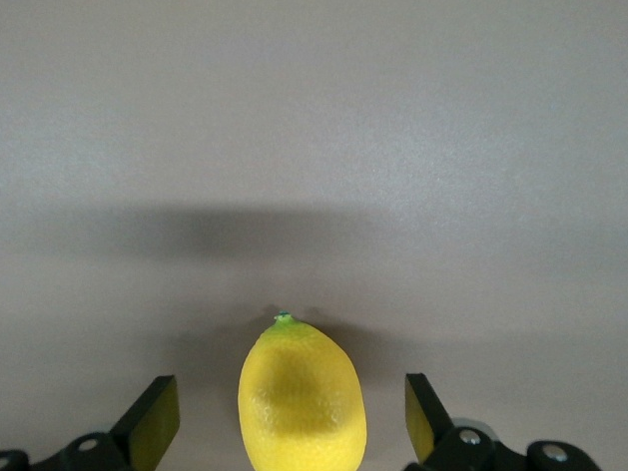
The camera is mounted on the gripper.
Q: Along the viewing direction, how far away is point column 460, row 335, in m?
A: 0.214 m
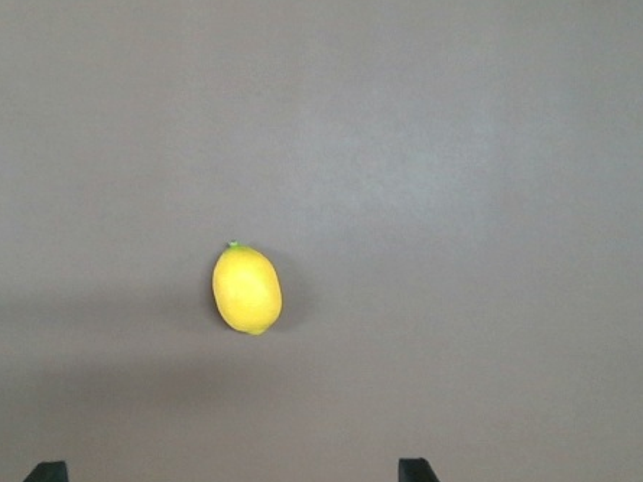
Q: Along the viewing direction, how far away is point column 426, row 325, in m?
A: 0.588 m
